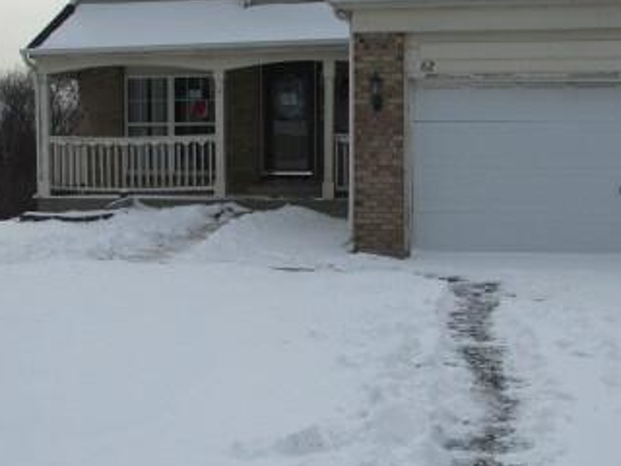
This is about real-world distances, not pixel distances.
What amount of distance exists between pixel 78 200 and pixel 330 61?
4932 mm

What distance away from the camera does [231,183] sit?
58.2ft

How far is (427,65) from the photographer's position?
40.9ft

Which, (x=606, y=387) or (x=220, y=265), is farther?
(x=220, y=265)

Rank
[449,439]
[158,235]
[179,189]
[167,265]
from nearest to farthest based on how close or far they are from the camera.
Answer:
[449,439] → [167,265] → [158,235] → [179,189]

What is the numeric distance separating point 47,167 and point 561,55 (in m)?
9.44

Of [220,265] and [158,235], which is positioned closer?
[220,265]

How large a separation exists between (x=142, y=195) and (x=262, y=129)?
2840 mm

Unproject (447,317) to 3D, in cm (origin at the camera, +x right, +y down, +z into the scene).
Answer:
(116, 71, 873)

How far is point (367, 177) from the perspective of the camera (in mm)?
12619

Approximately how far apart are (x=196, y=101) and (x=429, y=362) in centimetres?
1294

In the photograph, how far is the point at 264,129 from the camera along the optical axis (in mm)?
18924

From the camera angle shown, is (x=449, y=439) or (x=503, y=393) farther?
(x=503, y=393)

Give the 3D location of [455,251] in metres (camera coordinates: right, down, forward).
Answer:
(1.77, 0.23, 12.62)

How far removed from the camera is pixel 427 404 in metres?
5.91

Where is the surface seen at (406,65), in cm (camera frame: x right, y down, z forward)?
(117, -204, 1248)

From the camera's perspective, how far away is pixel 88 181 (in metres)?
17.9

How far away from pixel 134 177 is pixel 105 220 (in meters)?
2.32

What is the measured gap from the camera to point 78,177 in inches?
701

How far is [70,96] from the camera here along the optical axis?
44035 millimetres

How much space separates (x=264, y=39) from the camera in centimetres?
1637

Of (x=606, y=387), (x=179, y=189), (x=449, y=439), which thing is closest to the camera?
(x=449, y=439)

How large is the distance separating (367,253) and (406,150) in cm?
135
